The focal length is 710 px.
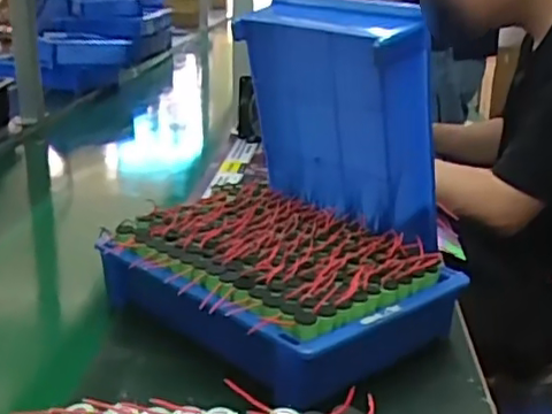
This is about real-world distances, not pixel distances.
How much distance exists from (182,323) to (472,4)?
30.24 inches

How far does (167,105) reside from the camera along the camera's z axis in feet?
9.343

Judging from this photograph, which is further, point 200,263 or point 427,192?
point 427,192

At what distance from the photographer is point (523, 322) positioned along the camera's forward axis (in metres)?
1.105

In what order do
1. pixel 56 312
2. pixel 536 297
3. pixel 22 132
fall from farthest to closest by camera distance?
pixel 56 312 > pixel 22 132 > pixel 536 297

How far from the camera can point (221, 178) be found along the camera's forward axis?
1079 mm

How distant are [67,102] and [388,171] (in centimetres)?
128.3

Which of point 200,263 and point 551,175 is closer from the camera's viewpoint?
point 200,263

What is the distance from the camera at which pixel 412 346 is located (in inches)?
24.01

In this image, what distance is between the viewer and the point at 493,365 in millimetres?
1129

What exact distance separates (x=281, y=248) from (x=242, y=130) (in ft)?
2.498

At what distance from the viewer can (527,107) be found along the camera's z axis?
997 mm

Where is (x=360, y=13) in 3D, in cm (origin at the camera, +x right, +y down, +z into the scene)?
(8.0, -18.4, 66.9)

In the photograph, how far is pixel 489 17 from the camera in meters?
1.127

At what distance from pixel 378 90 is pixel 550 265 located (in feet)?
1.821

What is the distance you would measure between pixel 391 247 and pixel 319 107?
6.63 inches

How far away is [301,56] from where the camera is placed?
684mm

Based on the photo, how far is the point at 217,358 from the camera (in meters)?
0.593

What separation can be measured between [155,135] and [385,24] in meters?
2.346

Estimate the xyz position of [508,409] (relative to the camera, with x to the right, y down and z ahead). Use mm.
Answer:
(370, 322, 1121)

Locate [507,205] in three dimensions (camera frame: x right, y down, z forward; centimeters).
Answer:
(33.1, -0.2, 100.6)

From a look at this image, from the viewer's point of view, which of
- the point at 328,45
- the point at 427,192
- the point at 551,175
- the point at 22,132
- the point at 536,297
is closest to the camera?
the point at 328,45

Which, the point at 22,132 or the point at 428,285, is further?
the point at 22,132
